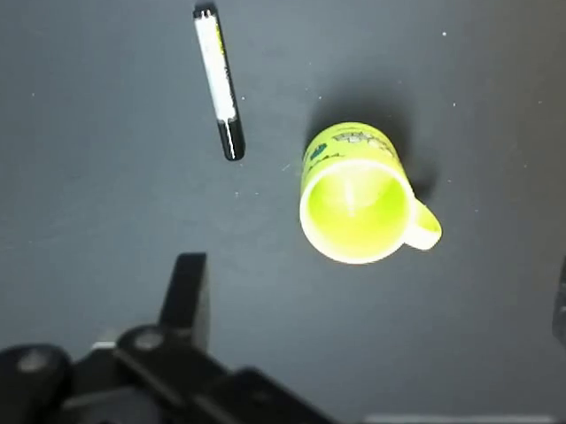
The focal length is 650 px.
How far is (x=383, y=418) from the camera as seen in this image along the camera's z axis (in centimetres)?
69.2

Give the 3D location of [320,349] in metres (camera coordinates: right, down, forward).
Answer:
(0.037, 0.139, 0.660)

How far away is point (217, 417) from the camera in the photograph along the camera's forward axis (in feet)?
0.290

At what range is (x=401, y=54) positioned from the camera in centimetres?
53.3

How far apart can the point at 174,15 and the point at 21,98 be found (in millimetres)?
154

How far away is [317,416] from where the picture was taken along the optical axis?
89 millimetres

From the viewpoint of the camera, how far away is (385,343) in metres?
0.654

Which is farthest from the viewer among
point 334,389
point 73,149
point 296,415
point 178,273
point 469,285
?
point 334,389

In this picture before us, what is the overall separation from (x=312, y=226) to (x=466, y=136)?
167 millimetres

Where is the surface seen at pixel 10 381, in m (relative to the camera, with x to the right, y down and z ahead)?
(-0.043, 0.027, 0.101)

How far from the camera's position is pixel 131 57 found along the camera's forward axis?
0.540 m

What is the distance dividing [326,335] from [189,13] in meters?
0.334

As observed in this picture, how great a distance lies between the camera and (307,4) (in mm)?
518

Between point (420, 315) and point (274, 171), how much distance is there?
0.206 m

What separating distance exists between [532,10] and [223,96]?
0.255 metres

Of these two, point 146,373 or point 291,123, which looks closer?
point 146,373

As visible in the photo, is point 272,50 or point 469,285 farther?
point 469,285

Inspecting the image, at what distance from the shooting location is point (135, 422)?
11.5 cm

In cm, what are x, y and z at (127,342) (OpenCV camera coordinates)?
(-2.8, 2.3, 11.4)

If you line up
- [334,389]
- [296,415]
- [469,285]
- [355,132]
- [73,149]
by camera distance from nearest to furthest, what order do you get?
1. [296,415]
2. [355,132]
3. [73,149]
4. [469,285]
5. [334,389]

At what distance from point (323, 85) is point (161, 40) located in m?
0.140

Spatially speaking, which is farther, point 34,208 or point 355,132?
point 34,208

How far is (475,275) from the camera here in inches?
24.35
